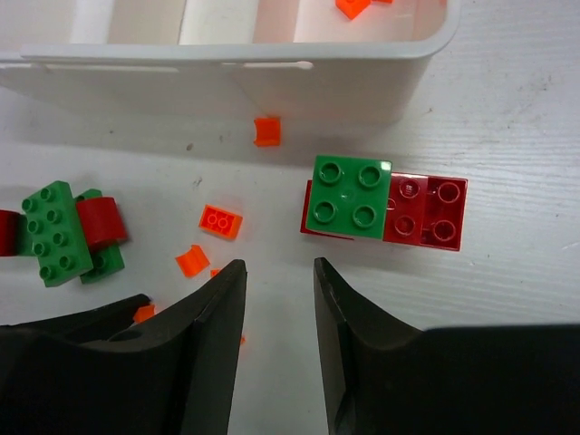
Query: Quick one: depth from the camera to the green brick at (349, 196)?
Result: 0.142m
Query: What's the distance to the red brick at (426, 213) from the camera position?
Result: 0.154m
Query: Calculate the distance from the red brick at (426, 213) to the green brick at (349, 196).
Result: 0.038m
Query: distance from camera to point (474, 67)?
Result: 0.209m
